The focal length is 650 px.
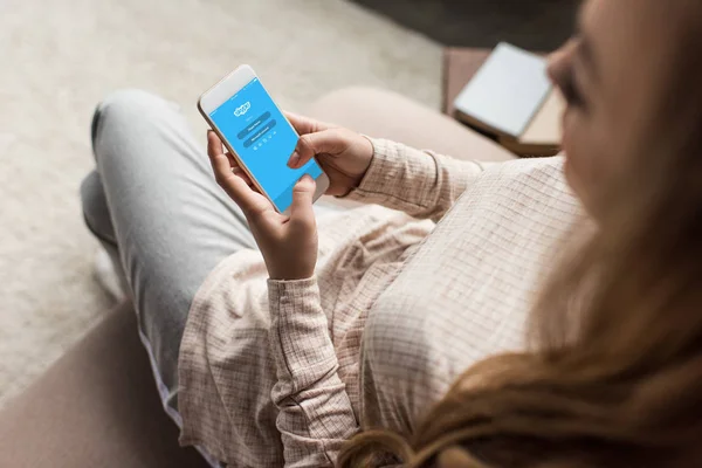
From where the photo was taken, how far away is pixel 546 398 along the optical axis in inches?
16.9

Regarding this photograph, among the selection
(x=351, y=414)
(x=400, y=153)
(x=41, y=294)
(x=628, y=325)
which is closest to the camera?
(x=628, y=325)

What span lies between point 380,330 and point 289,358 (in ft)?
0.47

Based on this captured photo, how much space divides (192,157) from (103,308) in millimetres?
490

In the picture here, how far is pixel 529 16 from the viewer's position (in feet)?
5.67

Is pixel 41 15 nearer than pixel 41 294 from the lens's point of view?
No

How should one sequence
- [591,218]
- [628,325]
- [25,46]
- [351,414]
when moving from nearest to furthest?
[628,325]
[591,218]
[351,414]
[25,46]

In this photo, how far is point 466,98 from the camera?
1.31 m

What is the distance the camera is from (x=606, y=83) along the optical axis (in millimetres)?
416

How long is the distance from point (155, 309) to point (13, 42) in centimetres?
101

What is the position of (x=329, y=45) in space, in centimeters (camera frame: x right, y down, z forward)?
(-5, -47, 163)

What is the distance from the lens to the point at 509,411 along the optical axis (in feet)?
1.46

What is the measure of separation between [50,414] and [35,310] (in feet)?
1.46

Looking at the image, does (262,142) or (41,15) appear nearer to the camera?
(262,142)

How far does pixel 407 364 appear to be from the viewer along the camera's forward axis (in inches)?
21.3

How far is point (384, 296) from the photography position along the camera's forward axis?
0.58 meters

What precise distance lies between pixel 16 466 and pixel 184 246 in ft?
1.07

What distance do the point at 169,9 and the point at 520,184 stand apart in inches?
48.4

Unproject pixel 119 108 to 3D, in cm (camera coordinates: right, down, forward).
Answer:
(-32, -17, 89)

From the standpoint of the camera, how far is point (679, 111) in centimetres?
36

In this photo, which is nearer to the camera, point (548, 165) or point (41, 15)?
point (548, 165)

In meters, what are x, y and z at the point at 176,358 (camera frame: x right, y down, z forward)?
(-0.21, 0.15, 0.78)

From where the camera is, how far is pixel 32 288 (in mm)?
1224
